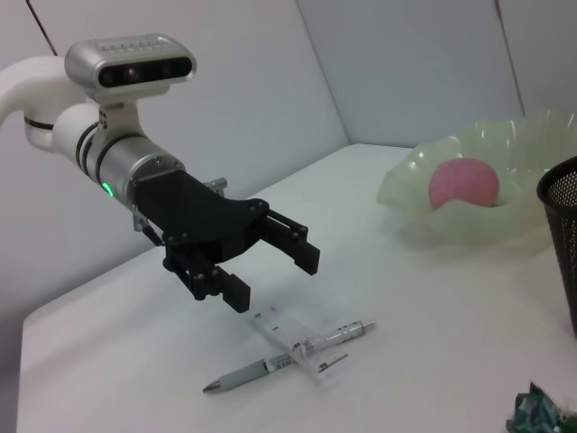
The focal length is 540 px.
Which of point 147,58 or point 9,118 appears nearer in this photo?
point 147,58

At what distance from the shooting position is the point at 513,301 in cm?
40.7

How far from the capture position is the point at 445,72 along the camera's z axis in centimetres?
69.0

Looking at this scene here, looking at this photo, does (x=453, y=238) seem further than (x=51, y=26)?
No

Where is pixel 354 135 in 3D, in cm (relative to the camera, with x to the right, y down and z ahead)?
(10.6, -14.5, 96.2)

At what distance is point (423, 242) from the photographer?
54.1 cm

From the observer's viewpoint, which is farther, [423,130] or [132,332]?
[423,130]

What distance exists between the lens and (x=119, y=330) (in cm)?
62.3

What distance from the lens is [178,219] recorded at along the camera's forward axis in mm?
382

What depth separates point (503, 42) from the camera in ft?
1.946

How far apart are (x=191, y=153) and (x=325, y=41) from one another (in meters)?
0.284

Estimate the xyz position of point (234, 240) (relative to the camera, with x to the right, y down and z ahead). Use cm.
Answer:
(-4.2, 1.6, 38.5)

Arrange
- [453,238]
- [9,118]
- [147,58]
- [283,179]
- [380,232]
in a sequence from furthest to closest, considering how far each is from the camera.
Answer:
1. [283,179]
2. [9,118]
3. [380,232]
4. [453,238]
5. [147,58]

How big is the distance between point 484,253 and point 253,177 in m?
0.521

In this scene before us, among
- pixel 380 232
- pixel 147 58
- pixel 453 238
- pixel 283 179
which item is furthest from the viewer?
pixel 283 179

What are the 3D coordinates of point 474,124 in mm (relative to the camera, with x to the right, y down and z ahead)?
(202, -104, 617)

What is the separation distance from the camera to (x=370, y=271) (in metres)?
0.525

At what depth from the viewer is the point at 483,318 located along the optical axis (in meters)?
0.401

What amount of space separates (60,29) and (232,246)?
557 millimetres

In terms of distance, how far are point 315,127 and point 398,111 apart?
189mm

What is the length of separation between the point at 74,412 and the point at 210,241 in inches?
9.67

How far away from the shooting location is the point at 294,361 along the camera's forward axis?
438mm

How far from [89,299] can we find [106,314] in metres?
0.084
